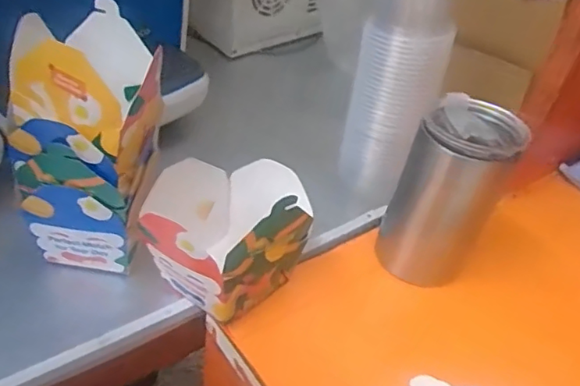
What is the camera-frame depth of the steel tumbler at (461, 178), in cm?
51.6
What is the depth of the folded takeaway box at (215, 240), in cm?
49.4
